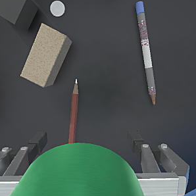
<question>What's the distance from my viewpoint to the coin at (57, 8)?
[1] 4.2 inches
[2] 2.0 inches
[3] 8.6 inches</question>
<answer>3</answer>
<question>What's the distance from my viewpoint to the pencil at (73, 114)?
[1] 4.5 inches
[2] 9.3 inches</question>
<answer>2</answer>
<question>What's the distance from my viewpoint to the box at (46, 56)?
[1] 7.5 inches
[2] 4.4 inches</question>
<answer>1</answer>
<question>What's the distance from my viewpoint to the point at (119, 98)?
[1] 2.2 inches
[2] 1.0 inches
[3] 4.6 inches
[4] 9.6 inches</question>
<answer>4</answer>
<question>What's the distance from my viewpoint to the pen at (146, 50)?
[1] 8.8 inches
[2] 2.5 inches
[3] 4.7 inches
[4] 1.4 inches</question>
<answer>1</answer>
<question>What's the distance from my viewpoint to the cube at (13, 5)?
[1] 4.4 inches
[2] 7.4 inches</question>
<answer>2</answer>
